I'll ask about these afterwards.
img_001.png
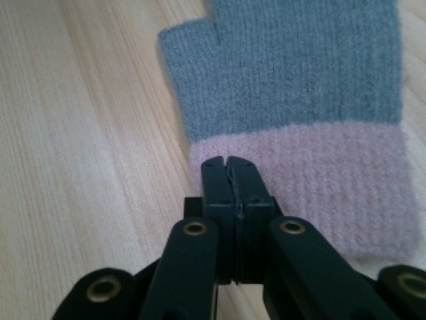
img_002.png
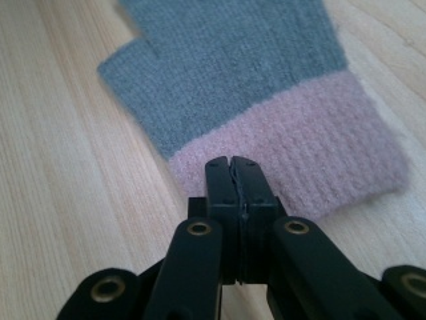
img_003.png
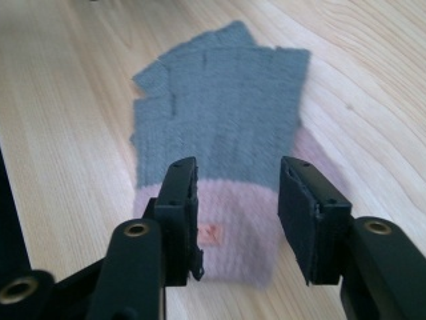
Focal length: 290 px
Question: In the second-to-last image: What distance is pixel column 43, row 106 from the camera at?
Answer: Roughly 150 mm

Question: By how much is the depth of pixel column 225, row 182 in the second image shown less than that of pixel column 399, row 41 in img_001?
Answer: 45 mm

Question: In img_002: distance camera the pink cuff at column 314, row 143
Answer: Roughly 114 mm

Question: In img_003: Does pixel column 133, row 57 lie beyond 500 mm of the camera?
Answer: Nope

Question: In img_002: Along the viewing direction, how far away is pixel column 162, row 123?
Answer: Roughly 134 mm

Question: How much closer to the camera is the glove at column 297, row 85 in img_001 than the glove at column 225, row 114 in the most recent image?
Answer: 66 mm

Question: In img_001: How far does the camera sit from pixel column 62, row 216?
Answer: Roughly 132 mm

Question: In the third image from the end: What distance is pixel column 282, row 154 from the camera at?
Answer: Roughly 120 mm

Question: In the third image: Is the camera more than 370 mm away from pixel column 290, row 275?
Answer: Nope

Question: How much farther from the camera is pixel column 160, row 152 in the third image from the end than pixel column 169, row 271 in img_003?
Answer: 60 mm

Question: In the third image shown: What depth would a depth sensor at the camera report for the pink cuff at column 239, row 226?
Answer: Roughly 173 mm

